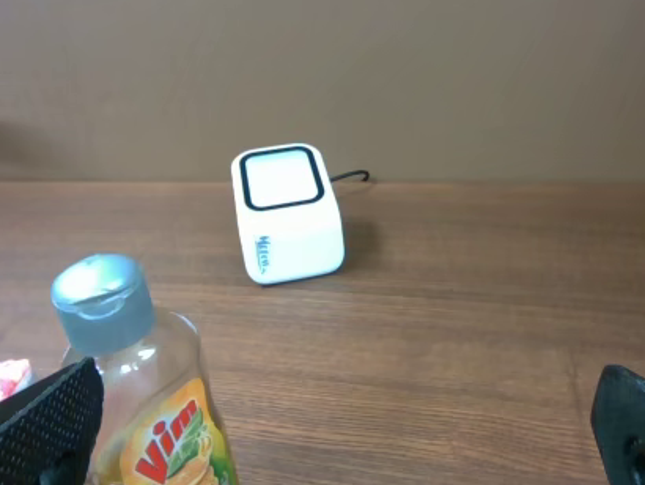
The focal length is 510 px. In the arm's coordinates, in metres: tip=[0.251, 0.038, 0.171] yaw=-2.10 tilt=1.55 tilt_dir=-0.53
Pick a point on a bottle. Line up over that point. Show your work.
Bottle: at (161, 446)
Going straight down, the gripper lands: below the picture
Error right in the picture ≈ -0.076 m
Error up in the picture ≈ 0.061 m
Picture right, in the arm's axes = (cos(yaw), sin(yaw)) = (cos(-2.10), sin(-2.10)) = (-0.505, -0.863)
Picture up, in the arm's axes = (-sin(yaw), cos(yaw)) = (0.863, -0.505)
Move = error right * picture right + error up * picture up = -0.076 * (-0.505, -0.863) + 0.061 * (0.863, -0.505) = (0.091, 0.035) m
New position = tip + move = (0.251, 0.038) + (0.091, 0.035) = (0.342, 0.073) m
Length of the move = sqrt(0.091^2 + 0.035^2) = 0.097 m
Lined up already (within 0.02 m)? 0.097 >= 0.02, so no
